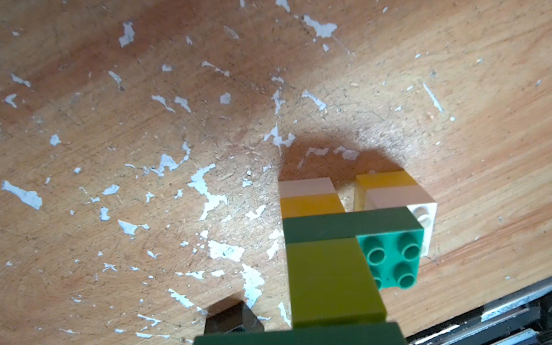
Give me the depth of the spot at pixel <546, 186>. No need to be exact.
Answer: 19 cm
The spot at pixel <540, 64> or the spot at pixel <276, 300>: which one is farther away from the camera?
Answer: The spot at pixel <276, 300>
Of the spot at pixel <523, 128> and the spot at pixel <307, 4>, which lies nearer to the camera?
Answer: The spot at pixel <307, 4>
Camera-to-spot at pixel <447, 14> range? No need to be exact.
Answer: 15 cm
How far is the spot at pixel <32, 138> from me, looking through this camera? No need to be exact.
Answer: 16 cm
